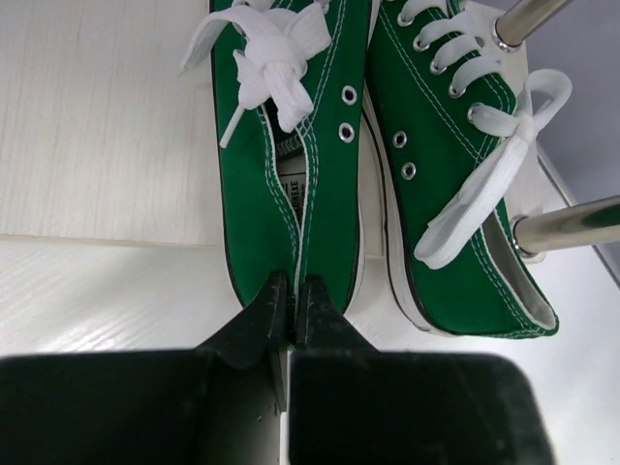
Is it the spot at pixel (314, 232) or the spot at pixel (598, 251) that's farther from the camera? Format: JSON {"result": "spot at pixel (598, 251)"}
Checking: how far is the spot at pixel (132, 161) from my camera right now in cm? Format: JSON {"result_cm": 18.5}
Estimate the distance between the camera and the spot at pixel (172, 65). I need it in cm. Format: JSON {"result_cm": 20.0}
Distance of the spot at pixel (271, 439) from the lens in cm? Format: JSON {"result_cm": 7.1}
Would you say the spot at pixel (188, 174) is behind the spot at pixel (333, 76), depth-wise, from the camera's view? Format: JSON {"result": true}
